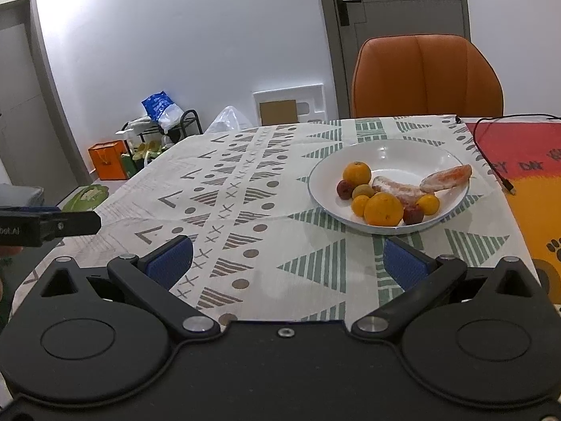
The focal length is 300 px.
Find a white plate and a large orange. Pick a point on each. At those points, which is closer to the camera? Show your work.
White plate: pixel (405, 161), depth: about 41.4 cm
Large orange: pixel (382, 210), depth: about 30.3 cm
Compare the depths: 30.3 < 41.4
Answer: large orange
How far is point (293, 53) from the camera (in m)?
1.755
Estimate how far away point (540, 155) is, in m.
0.382
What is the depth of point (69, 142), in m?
2.219
